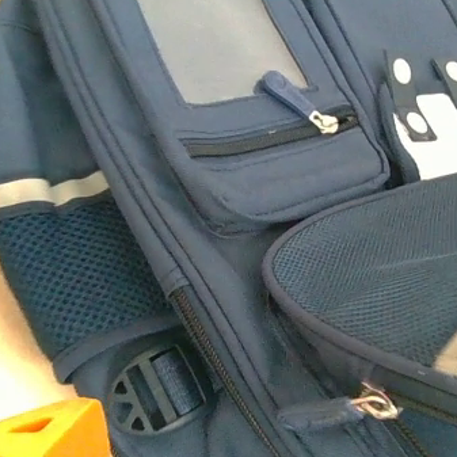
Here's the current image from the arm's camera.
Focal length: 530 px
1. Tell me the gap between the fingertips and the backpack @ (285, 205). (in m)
0.139 m
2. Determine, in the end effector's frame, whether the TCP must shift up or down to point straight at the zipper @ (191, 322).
down
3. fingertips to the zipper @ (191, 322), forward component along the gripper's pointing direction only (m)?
0.089 m
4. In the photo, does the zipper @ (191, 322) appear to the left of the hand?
yes
